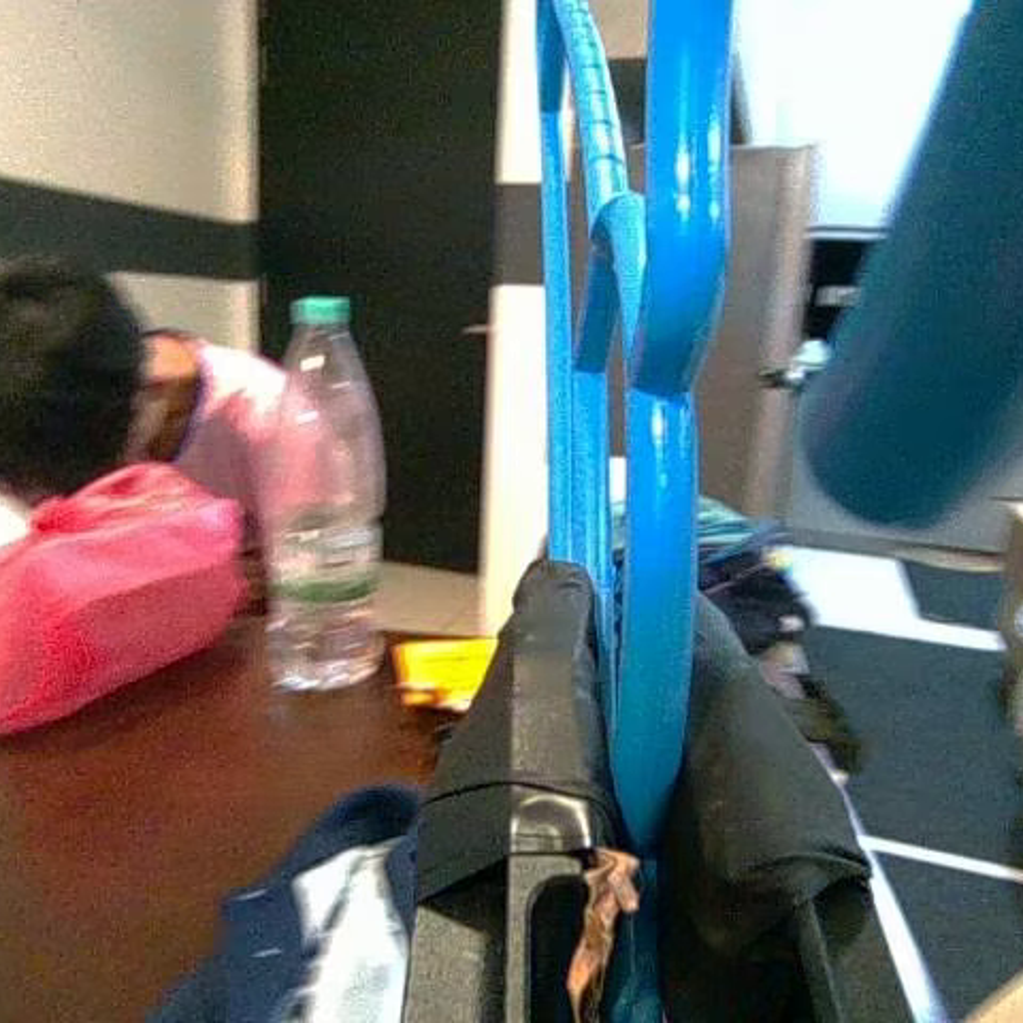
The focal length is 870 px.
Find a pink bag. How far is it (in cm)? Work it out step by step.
Pixel: (120, 585)
Opposite edges: (52, 499), (140, 677)
Apparent size = sqrt((140 - 52)^2 + (677 - 499)^2) = 199 px
Real size ≈ 13.3 cm
Distance from the camera = focal length * real size / apparent size = 870 * 13.3 / 199 = 58.1 cm
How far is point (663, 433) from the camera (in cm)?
6.6
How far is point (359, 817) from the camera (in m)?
0.418
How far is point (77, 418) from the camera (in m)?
0.795
